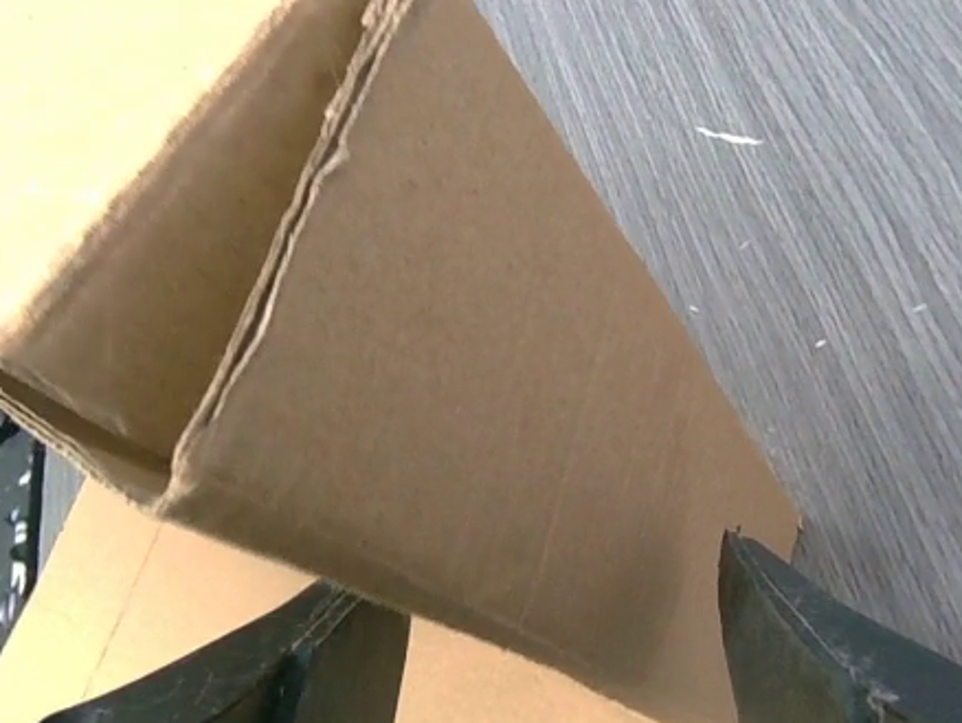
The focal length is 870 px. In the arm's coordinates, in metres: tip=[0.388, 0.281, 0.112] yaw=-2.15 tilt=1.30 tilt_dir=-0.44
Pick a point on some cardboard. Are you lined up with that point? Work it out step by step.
Cardboard: pixel (262, 238)
Going straight down, the gripper lands at: (557, 548)
Gap right in the picture ≈ 0.012 m, ignoring height (the point only appears left of the landing spot because of the viewpoint)
Gap up in the picture ≈ 0.008 m
Picture right, in the arm's axes = (cos(yaw), sin(yaw)) = (cos(-2.15), sin(-2.15)) = (-0.547, -0.837)
Picture up, in the arm's axes = (-sin(yaw), cos(yaw)) = (0.837, -0.547)
Move = gap right × picture right + gap up × picture up = 0.012 × (-0.547, -0.837) + 0.008 × (0.837, -0.547) = (0.000, -0.014) m
Goal = tip + move = (0.388, 0.281) + (0.000, -0.014) = (0.388, 0.267) m
Length of the move = √(0.000² + (-0.014)²) = 0.014 m
Lined up (within 0.02 m)? 0.014 < 0.02, so yes
